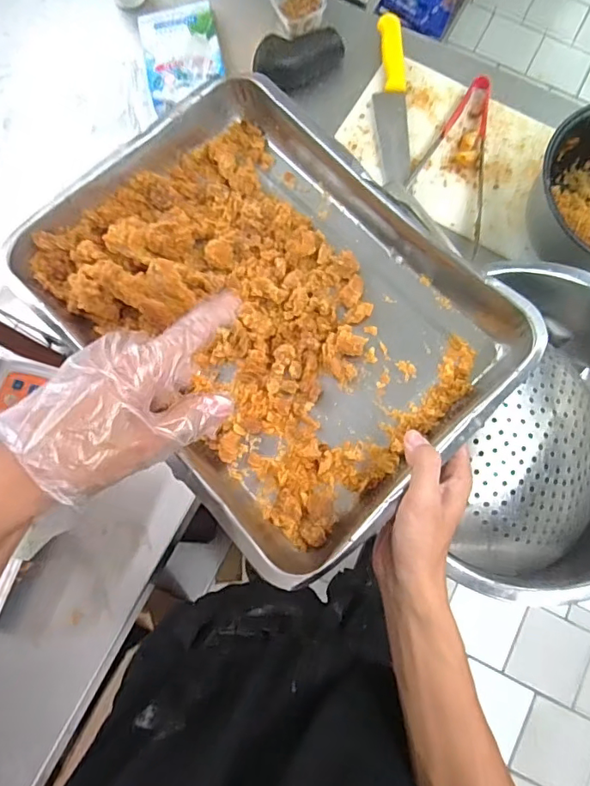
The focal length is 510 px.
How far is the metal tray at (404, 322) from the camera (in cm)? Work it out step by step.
Endpoints: (88, 172), (388, 519)
Real size ≈ 38.4 cm
Size in the image = sqrt((388 - 88)^2 + (519 - 172)^2) = 459 px
Depth = focal length * real size / size in the image = 510 * 38.4 / 459 = 42.7 cm
